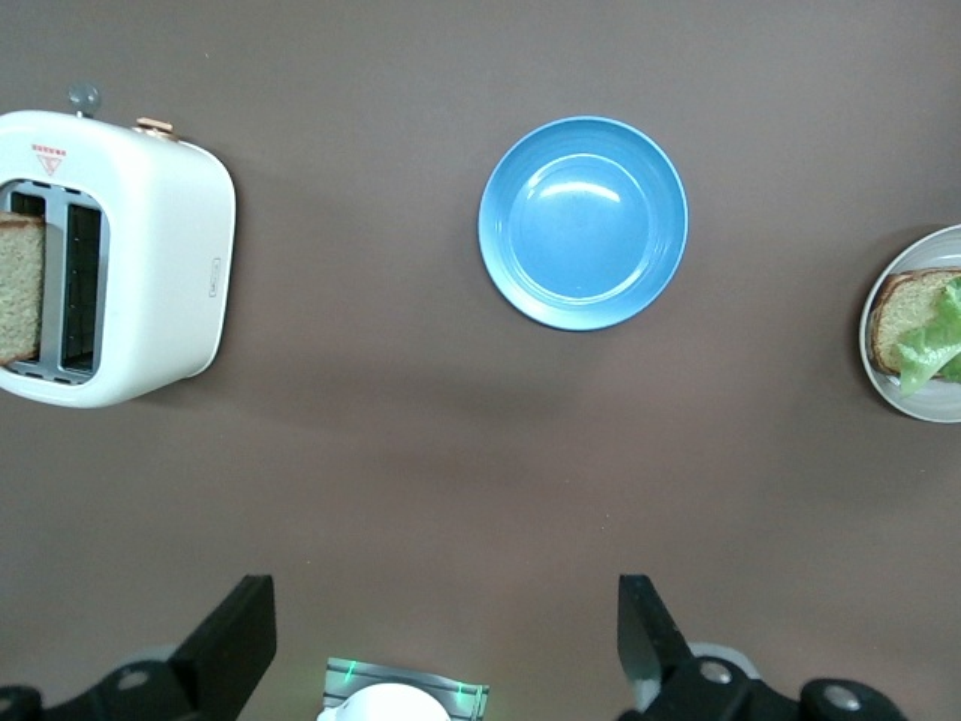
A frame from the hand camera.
Query: With pixel x increasing to the right, is the image centre's x minus the white toaster's x-coordinate positive or negative?
Result: positive
Query: Would lifting the white toaster straight up in the picture leave it on the right side of the image?
Result: no
